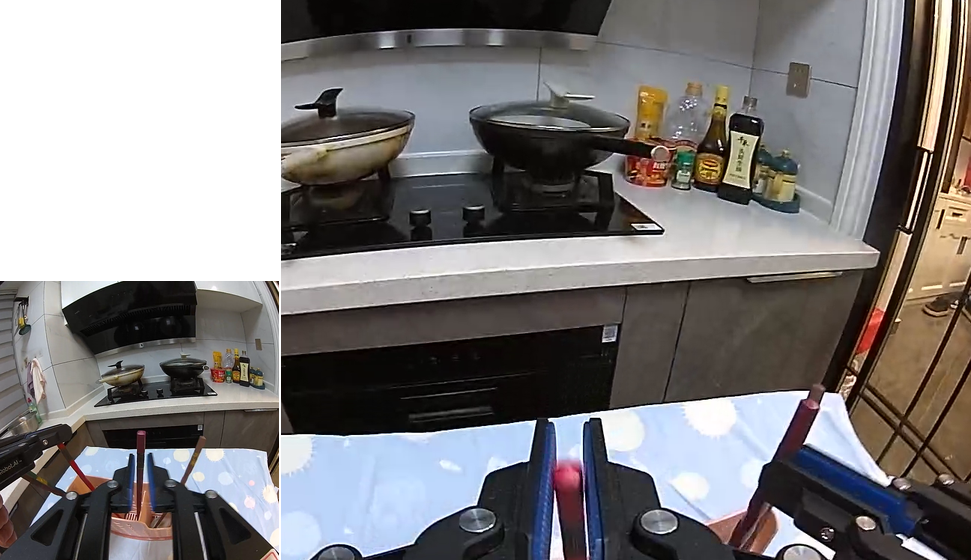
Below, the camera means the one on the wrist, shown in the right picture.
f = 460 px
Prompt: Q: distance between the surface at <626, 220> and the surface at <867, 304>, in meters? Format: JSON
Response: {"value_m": 0.671}

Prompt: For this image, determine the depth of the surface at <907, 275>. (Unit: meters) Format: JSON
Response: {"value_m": 0.933}

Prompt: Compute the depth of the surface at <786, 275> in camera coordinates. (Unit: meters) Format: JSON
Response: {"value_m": 0.871}

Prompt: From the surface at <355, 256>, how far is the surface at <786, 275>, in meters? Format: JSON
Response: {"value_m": 0.766}

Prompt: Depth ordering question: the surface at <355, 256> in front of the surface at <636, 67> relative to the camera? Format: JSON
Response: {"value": true}

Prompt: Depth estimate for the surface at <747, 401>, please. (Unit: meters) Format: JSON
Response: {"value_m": 0.519}

